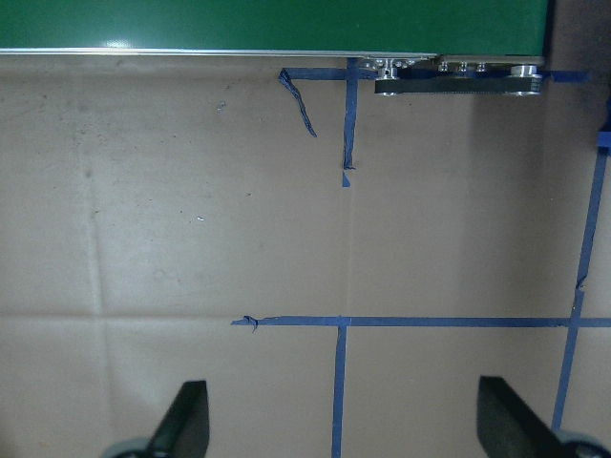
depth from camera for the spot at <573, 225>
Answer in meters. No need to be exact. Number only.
0.44
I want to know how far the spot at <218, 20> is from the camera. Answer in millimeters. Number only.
320
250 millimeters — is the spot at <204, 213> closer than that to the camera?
No
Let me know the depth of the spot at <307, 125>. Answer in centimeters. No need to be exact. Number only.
41
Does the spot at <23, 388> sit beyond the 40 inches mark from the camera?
No
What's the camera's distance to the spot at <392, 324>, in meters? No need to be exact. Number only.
0.46
